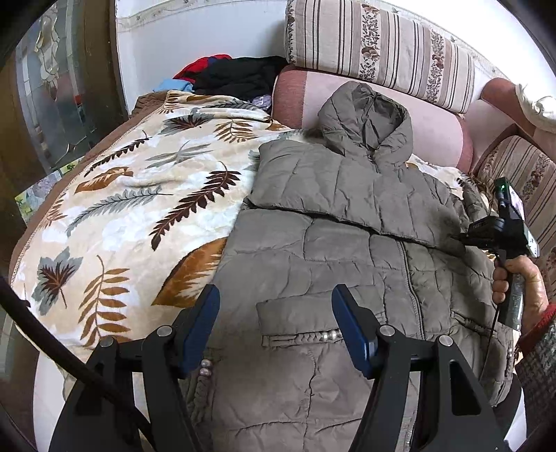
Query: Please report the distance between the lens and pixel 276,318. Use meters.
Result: Approx. 0.205 m
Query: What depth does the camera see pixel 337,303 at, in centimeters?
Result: Approx. 10.3 cm
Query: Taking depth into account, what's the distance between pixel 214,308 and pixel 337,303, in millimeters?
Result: Approx. 65 mm
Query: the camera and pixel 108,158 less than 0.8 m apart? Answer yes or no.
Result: Yes
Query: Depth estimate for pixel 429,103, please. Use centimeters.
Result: Approx. 53.6 cm
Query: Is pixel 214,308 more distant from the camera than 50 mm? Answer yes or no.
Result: Yes
